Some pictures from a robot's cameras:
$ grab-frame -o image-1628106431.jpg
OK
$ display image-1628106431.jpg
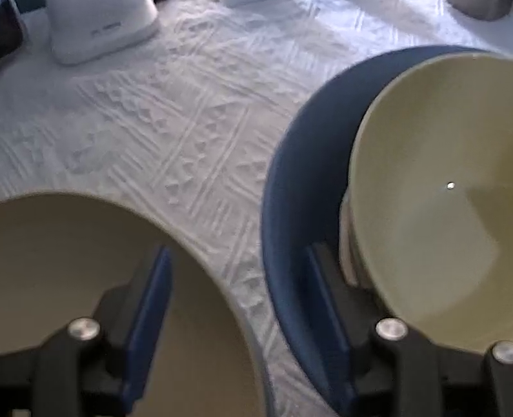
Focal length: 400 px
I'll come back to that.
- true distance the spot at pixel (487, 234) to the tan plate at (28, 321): 8.6 inches.
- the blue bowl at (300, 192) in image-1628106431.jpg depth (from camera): 5.1 inches.
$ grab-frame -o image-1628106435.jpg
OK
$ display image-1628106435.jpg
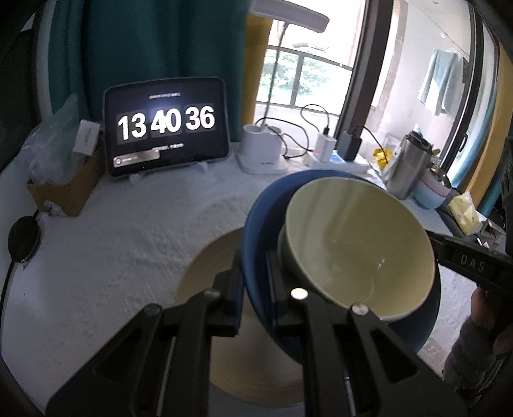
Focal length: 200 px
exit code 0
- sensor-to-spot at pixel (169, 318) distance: 2.7 inches.
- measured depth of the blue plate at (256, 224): 4.8 inches.
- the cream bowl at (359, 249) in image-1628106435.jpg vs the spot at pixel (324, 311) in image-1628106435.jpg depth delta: 3.5 inches.
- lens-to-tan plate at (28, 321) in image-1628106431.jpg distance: 6.7 inches.
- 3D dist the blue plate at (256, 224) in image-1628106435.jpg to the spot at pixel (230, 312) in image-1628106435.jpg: 2.4 inches.
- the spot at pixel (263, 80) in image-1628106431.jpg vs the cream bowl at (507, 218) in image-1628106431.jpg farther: The spot at pixel (263, 80) in image-1628106431.jpg.
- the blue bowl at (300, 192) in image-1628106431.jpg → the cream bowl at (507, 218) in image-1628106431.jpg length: 3.8 inches.
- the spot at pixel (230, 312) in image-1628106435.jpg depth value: 2.8 inches.
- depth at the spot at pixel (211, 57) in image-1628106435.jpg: 11.5 inches.
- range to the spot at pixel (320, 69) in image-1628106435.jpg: 62.1 inches.
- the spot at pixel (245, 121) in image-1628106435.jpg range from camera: 16.5 inches.
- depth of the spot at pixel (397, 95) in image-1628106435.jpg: 62.5 inches.
